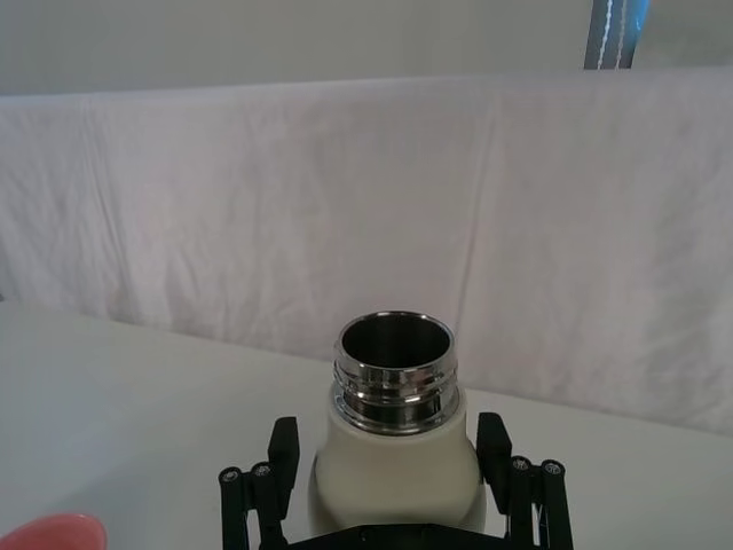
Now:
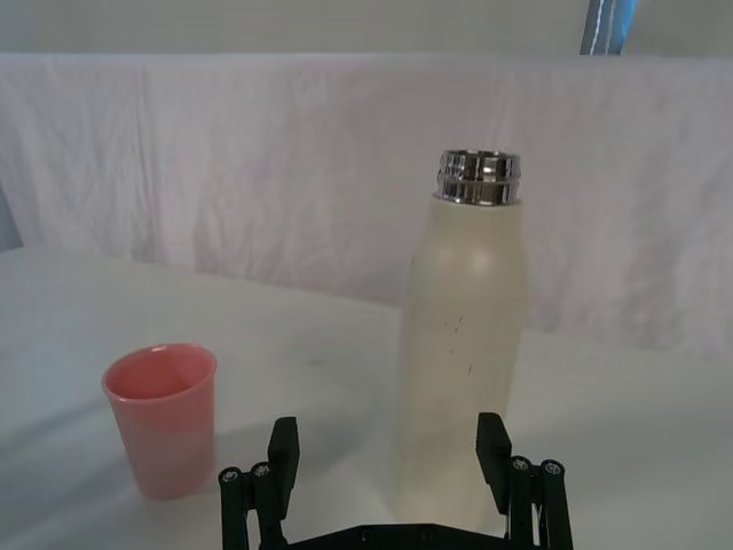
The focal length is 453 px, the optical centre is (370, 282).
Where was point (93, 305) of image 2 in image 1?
[43, 386]
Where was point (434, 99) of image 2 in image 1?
[409, 133]
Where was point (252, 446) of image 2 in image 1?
out of view
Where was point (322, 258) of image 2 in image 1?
[300, 310]
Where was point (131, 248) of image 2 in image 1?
[104, 298]
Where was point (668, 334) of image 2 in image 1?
[702, 396]
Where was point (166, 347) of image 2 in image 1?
[51, 519]
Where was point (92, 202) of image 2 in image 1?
[60, 251]
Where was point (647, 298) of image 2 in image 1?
[675, 356]
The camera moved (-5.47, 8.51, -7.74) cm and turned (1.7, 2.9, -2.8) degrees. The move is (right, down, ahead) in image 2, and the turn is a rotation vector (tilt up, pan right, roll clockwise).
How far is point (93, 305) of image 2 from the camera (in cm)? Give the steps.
Match in image 1: (43, 386)
Lens distortion: small
With the camera's turn undone = (43, 386) rotated by (-1.7, -2.9, 2.8) degrees = (-1, 387)
Shift in x = -1 - 93 = -94 px
Pixels from centre = -1 - 370 = -371 px
Depth = (focal length * move right - pixels from centre * move ahead) / shift = (453 * (-5.47) - (-371) * (-7.74)) / (-94) = (-2477.91 - 2871.54) / (-94) = -5349.45 / (-94) = 56.9 cm
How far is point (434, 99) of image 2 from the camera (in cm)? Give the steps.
Match in image 1: (409, 133)
Lens distortion: small
With the camera's turn undone = (409, 133) rotated by (-1.7, -2.9, 2.8) degrees = (393, 150)
Shift in y = 150 - 99 = 51 px
Pixels from centre = 150 - 282 = -132 px
Depth = (focal length * move down - pixels from centre * move ahead) / shift = (453 * 8.51 - (-132) * (-7.74)) / 51 = (3855.03 - 1021.68) / 51 = 2833.35 / 51 = 55.6 cm
